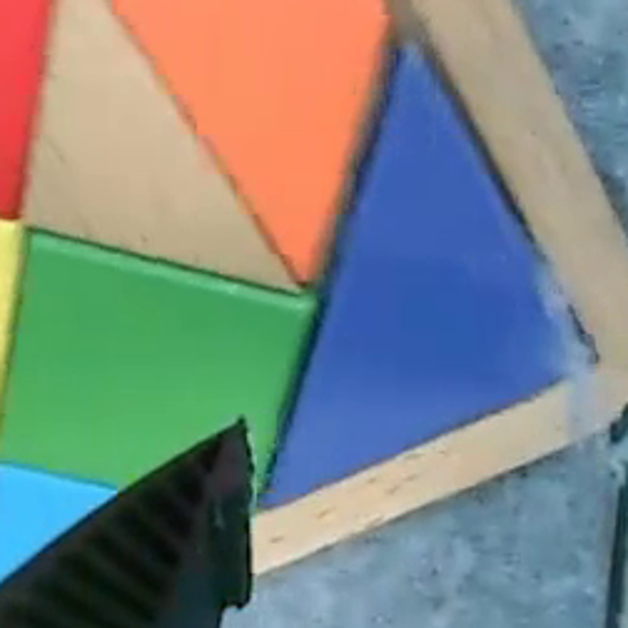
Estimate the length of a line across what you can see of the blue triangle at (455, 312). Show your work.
Real size: about 3.4 cm
Edge pixels: (333, 276), (589, 351)
Size in the image = sqrt((589 - 333)^2 + (351 - 276)^2) = 267 px
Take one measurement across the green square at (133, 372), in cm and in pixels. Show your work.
Real size: about 3.5 cm
Edge pixels: (10, 344), (284, 407)
Size in the image = sqrt((284 - 10)^2 + (407 - 344)^2) = 281 px
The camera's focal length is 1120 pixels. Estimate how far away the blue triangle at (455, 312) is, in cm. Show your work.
Distance = focal length * real size / size in the image = 1120 * 3.4 / 267 = 14.3 cm
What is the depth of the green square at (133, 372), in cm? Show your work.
Distance = focal length * real size / size in the image = 1120 * 3.5 / 281 = 14.0 cm
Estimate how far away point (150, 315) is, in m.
0.138
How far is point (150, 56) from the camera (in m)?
0.124
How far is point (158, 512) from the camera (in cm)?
11.5
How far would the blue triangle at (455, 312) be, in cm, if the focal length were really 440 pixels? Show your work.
Distance = focal length * real size / size in the image = 440 * 3.4 / 267 = 5.6 cm
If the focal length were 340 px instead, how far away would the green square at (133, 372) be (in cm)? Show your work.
Distance = focal length * real size / size in the image = 340 * 3.5 / 281 = 4.2 cm
